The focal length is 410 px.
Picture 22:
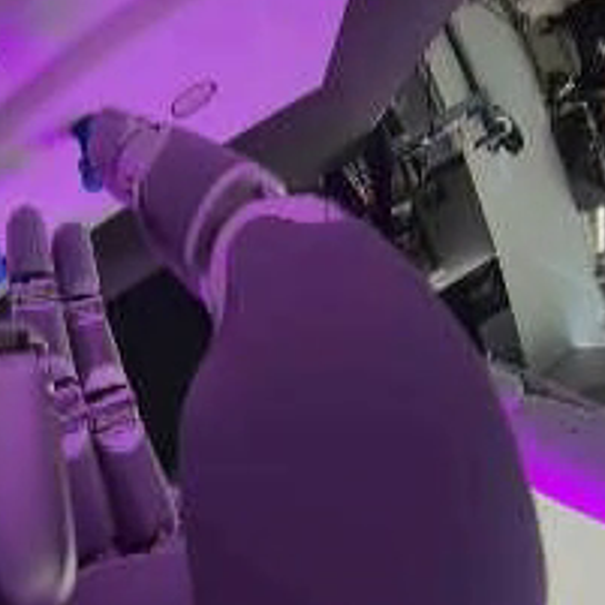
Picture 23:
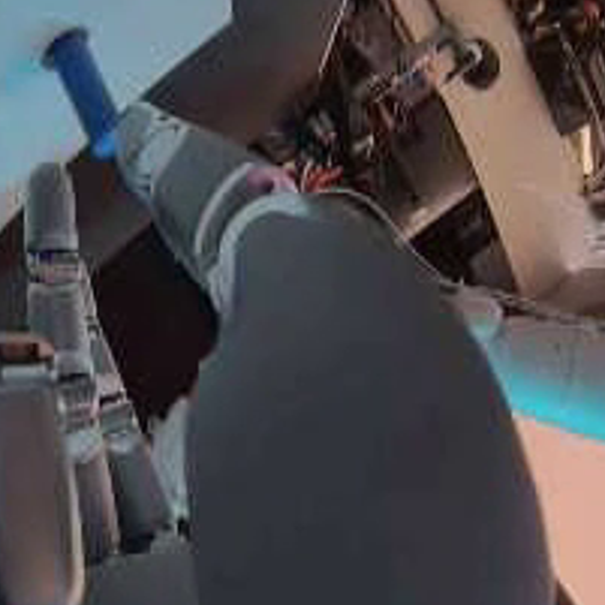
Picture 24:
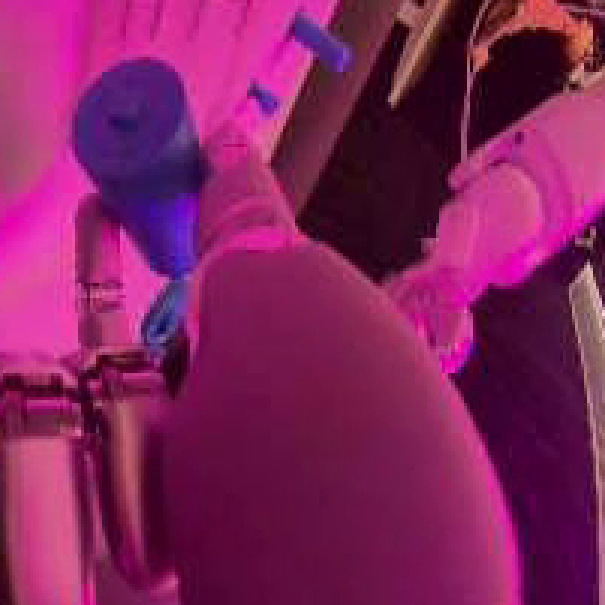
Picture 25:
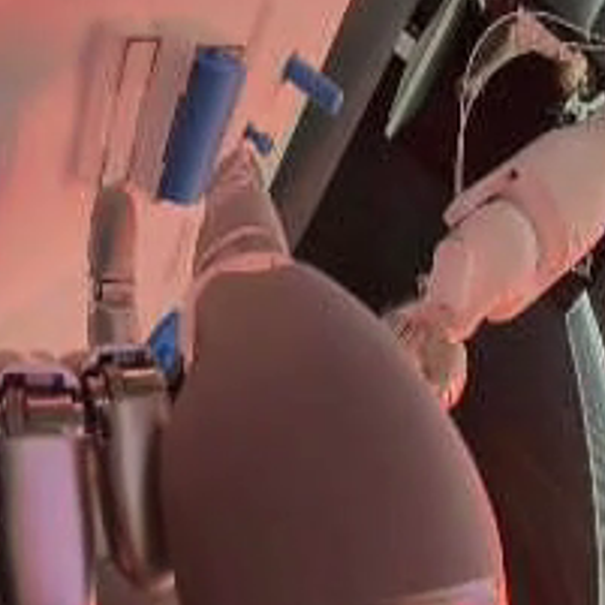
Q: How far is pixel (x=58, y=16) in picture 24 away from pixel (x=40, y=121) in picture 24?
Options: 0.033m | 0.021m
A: 0.033m
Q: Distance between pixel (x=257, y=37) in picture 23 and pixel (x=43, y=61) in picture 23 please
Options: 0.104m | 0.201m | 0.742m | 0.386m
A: 0.201m
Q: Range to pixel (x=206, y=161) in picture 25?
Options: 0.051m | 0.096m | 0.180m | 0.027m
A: 0.180m
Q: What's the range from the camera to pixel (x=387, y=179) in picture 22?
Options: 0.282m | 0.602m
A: 0.602m
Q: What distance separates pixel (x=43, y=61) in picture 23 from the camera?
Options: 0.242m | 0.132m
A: 0.132m
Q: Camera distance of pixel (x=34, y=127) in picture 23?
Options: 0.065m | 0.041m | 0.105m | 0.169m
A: 0.169m
